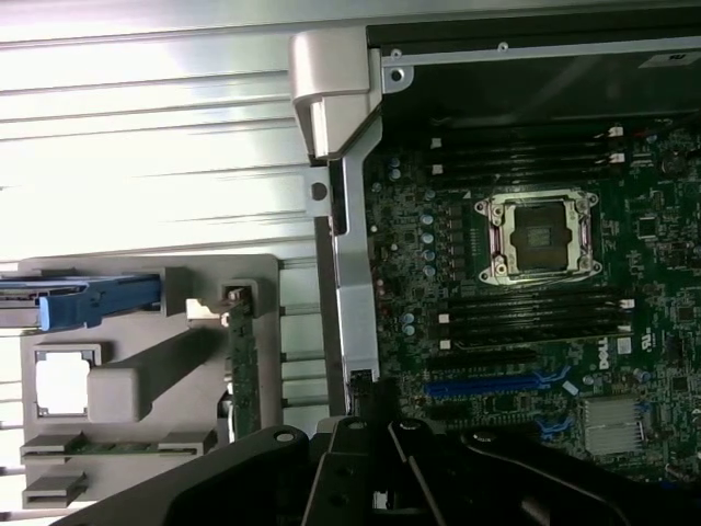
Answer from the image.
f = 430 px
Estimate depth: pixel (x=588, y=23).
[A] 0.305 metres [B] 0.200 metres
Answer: [B]
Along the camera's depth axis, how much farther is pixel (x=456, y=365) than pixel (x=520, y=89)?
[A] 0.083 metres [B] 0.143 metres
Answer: [A]
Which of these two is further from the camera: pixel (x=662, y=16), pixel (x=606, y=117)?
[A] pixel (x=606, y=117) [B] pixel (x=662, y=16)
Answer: [A]
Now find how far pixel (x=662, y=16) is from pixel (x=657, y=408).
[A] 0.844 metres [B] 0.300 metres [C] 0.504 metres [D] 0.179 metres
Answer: [B]
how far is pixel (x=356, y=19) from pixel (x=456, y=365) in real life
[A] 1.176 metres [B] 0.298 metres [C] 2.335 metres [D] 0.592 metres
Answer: [B]
